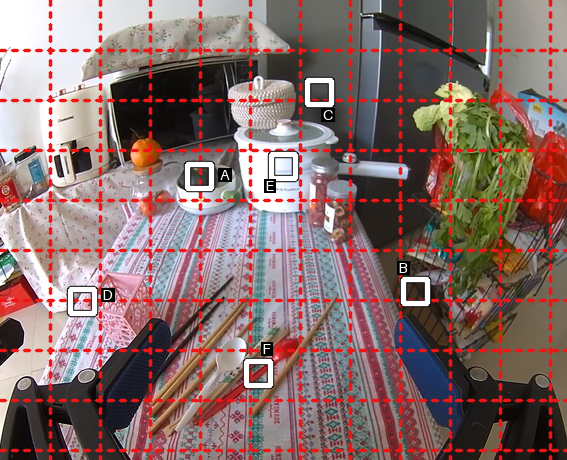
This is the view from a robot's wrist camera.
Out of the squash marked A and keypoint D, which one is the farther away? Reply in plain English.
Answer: As for the squash marked A and keypoint D, the farther away is the squash marked A.
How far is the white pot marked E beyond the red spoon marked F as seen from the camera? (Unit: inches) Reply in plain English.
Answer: The difference in camera distance, the white pot marked E minus the red spoon marked F, is 9.3 in.
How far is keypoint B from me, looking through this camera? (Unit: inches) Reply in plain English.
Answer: From the lens, keypoint B is about 23.1 in away.
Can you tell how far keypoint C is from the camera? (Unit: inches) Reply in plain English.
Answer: The distance from the camera to keypoint C comes out to 31.1 in.
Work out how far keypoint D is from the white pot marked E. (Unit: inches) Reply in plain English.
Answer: Keypoint D and the white pot marked E sit about 20.1 in from each other.
